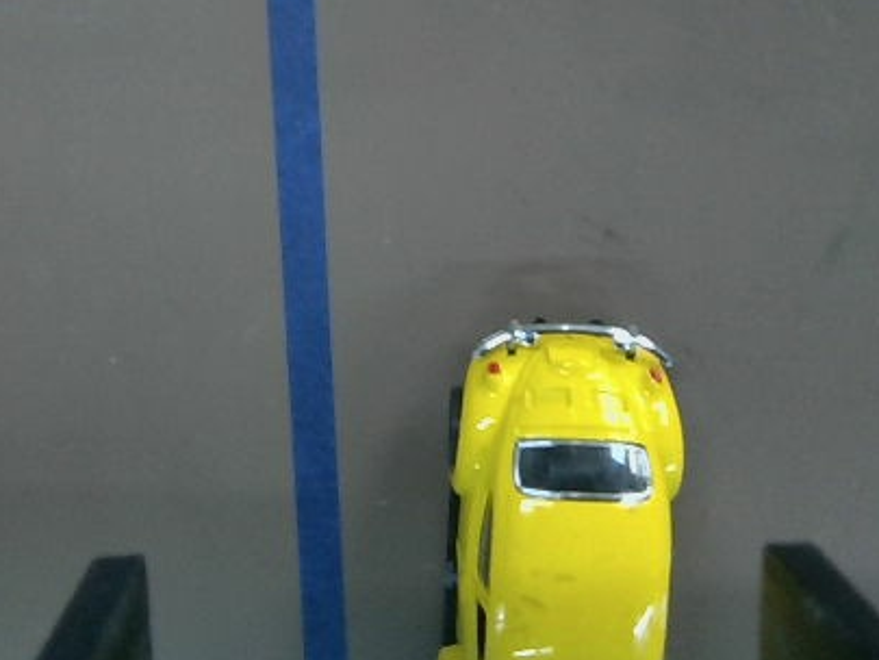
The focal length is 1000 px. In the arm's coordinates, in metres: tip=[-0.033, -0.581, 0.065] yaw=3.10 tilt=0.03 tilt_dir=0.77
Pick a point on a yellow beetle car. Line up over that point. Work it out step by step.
Yellow beetle car: at (565, 409)
Going straight down, the gripper lands at: (435, 434)
Error right in the picture ≈ 0.024 m
Error up in the picture ≈ 0.014 m
Picture right, in the arm's axes = (cos(yaw), sin(yaw)) = (cos(3.10), sin(3.10)) = (-0.999, 0.042)
Picture up, in the arm's axes = (-sin(yaw), cos(yaw)) = (-0.042, -0.999)
Move = error right × picture right + error up × picture up = 0.024 × (-0.999, 0.042) + 0.014 × (-0.042, -0.999) = (-0.025, -0.013) m
New position = tip + move = (-0.033, -0.581) + (-0.025, -0.013) = (-0.058, -0.594) m
Distance to move = √((-0.025)² + (-0.013)²) = 0.028 m
Lined up to begin with (within 0.02 m)? 0.028 ≥ 0.02, so no
